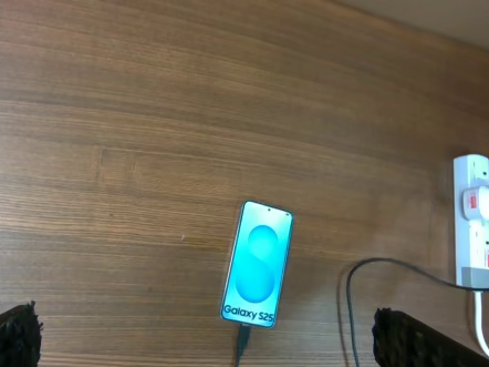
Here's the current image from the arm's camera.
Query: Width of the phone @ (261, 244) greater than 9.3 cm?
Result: no
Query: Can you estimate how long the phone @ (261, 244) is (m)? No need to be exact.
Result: 0.14 m
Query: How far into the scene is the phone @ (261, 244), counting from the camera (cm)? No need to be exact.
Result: 45 cm
